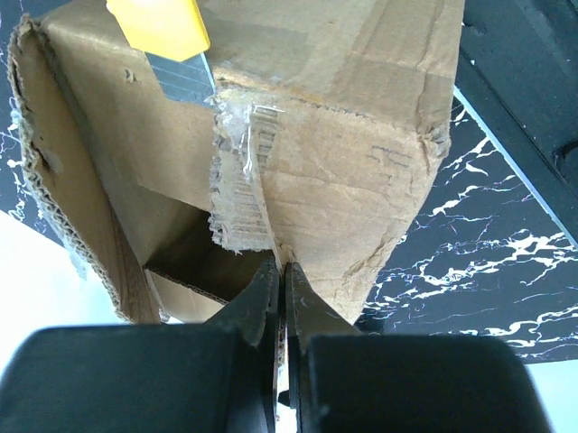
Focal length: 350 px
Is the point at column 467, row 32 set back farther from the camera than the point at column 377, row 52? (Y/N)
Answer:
Y
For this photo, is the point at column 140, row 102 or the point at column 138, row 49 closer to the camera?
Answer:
the point at column 138, row 49
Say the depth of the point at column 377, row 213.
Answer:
12.3 cm
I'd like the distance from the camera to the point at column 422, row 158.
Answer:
10.3 cm
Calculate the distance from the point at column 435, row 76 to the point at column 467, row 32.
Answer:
16.8 cm
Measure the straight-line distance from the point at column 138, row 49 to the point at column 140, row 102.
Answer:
2.6 cm
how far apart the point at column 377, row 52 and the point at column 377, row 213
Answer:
5.5 cm
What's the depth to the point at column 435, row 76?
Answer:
11.6 cm
